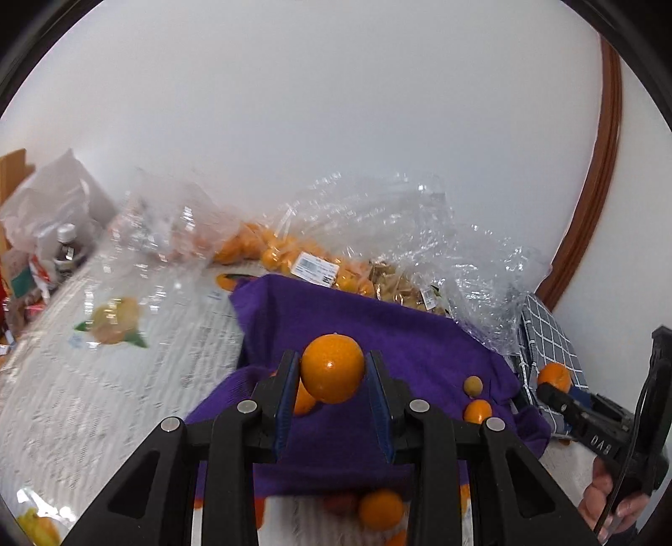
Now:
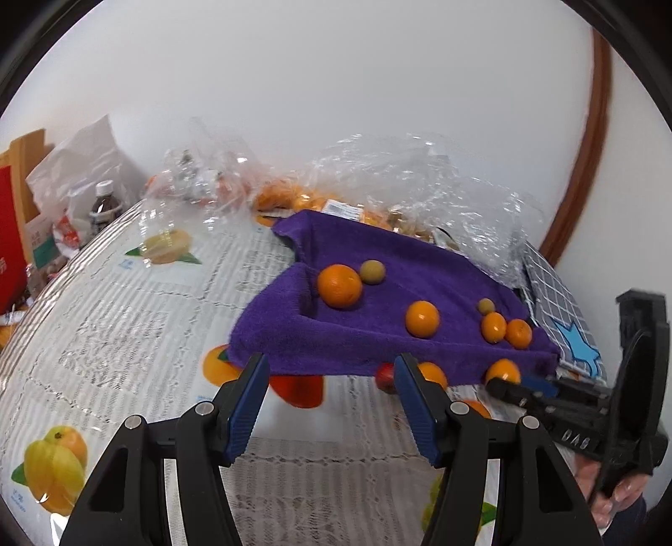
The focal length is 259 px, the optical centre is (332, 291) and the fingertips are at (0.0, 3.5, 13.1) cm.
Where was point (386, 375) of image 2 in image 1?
[336, 503]
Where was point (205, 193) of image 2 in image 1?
[160, 250]
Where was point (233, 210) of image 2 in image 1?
[189, 270]
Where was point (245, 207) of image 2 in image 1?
[204, 265]
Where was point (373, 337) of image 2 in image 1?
[323, 471]
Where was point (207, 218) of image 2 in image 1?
[161, 280]
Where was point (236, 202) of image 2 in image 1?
[193, 260]
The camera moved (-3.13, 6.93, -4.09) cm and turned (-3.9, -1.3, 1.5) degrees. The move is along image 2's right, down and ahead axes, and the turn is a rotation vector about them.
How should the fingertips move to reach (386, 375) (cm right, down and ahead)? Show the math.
Same point in image 1: (336, 503)
Lens distortion: too large to triangulate
Estimated depth ≈ 17.5 cm
Right of the camera ≈ 3.8 cm
Down from the camera ≈ 6.0 cm
From the fingertips = (right, down, depth) - fingertips = (3.8, 6.0, 17.5) - (0.0, 3.5, 13.1) = (3.8, 2.5, 4.4) cm
If I closed now, would that point be between the fingertips? no
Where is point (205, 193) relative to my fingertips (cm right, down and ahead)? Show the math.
Same point in image 1: (160, 250)
Lens distortion: too large to triangulate
Estimated depth ≈ 27.0 cm
Right of the camera ≈ -15.3 cm
Down from the camera ≈ -11.8 cm
From the fingertips = (right, down, depth) - fingertips = (-15.3, -11.8, 27.0) - (0.0, 3.5, 13.1) = (-15.3, -15.3, 13.9) cm
If I closed now, would that point be between the fingertips? no
